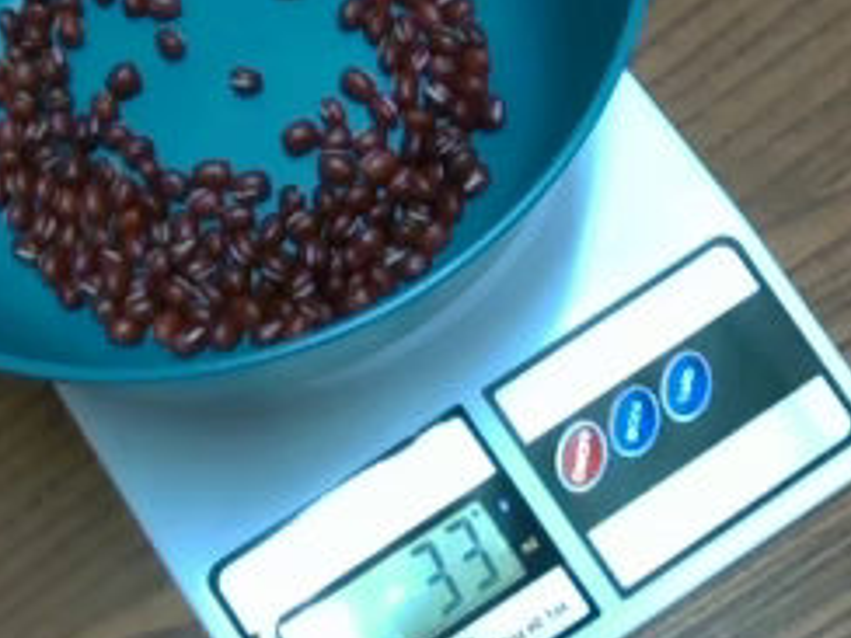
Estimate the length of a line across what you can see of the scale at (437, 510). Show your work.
Actual size ≈ 15.1 cm
Edges: (197, 611), (762, 246)
Size in the image = √((762 - 197)² + (611 - 246)²) = 673 px
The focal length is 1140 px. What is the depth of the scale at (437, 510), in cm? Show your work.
Distance = focal length · actual size / size in the image = 1140 · 15.1 / 673 = 25.6 cm
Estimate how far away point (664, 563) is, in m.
0.250
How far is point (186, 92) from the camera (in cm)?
25.0
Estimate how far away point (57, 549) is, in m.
0.272
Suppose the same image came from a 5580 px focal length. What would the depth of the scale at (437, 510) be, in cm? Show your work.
Distance = focal length · actual size / size in the image = 5580 · 15.1 / 673 = 125.2 cm
